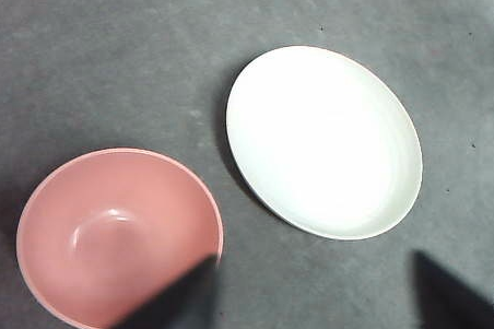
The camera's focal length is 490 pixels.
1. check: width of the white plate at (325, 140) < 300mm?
yes
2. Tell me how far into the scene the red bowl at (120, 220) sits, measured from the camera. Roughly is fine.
36cm
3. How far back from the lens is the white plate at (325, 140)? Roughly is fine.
48cm
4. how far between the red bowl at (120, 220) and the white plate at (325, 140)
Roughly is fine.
20cm
